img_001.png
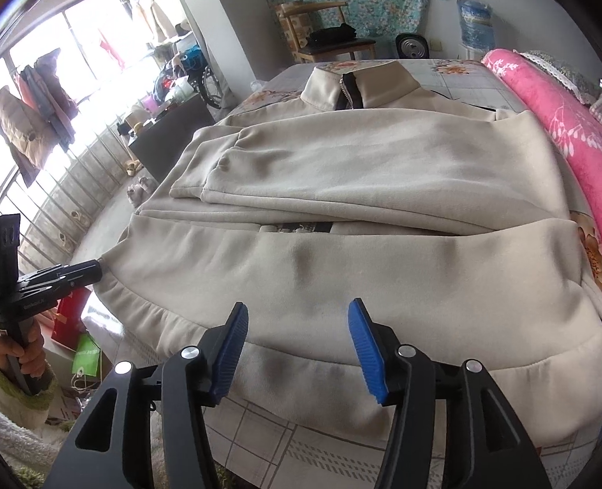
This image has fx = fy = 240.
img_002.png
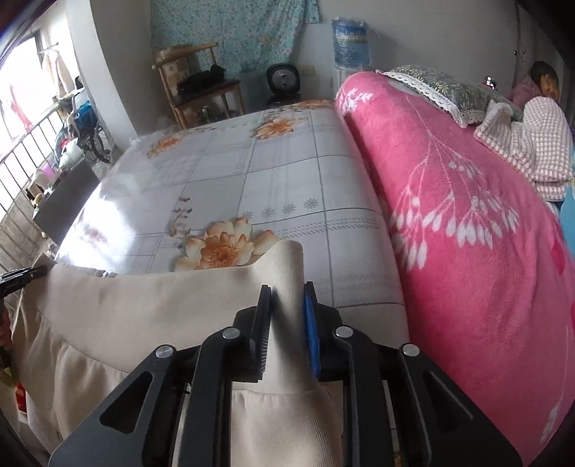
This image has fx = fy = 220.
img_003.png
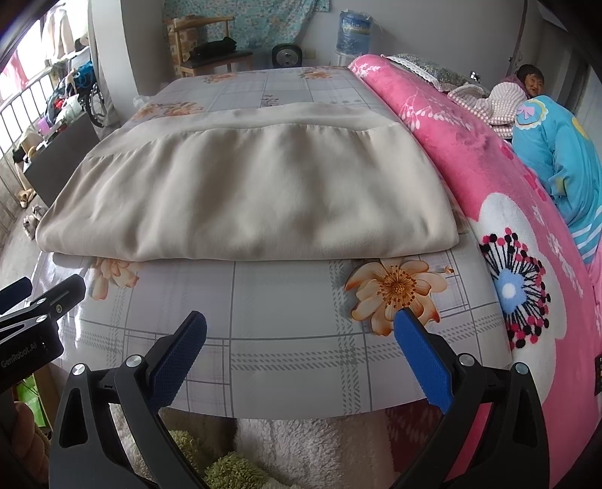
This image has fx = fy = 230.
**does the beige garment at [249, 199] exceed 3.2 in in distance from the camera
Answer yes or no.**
yes

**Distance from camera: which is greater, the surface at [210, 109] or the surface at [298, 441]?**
the surface at [210, 109]

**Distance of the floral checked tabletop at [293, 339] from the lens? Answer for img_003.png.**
6.4 in

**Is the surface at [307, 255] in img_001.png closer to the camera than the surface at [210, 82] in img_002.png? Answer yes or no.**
yes

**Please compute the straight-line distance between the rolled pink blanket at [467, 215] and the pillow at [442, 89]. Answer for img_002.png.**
13.7 in

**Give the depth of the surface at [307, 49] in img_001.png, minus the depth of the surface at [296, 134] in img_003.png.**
34.1 in

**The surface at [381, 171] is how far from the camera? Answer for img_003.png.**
8.8 in

